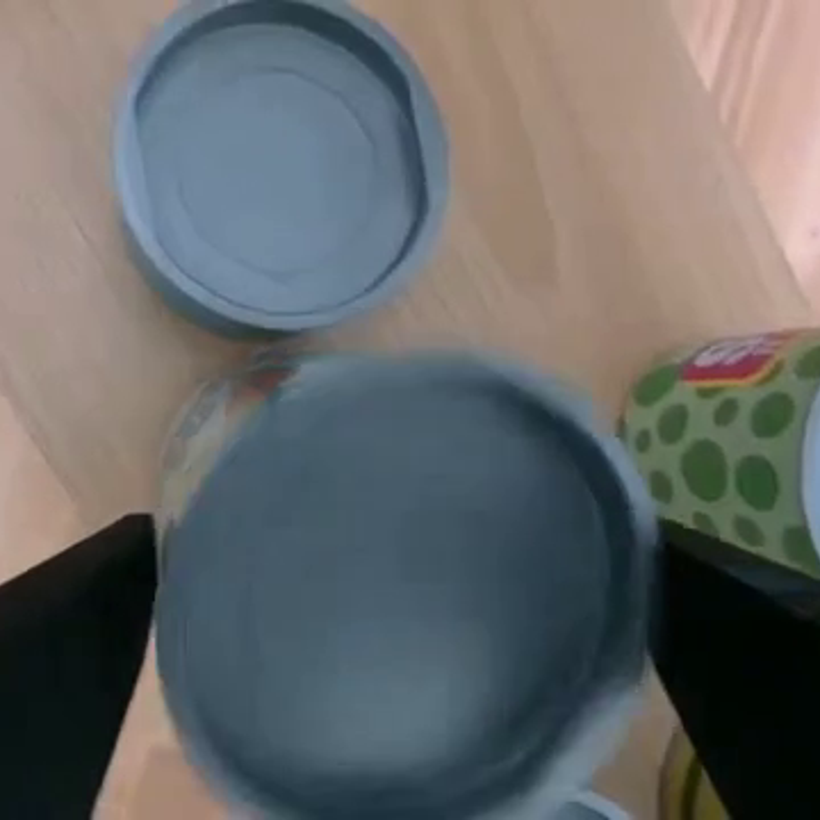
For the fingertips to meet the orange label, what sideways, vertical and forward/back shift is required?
8.1 cm to the right, 0.9 cm up and 6.4 cm forward

